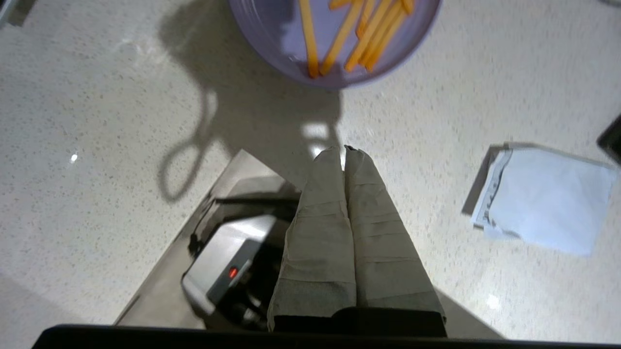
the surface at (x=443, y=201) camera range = 357 millimetres
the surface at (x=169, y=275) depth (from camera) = 359 millimetres
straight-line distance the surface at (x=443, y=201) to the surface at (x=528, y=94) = 146 millimetres
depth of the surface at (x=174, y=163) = 330 millimetres
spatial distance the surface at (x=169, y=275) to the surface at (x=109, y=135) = 167 millimetres
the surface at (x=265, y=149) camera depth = 333 millimetres
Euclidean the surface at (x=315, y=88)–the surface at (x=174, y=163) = 167 millimetres
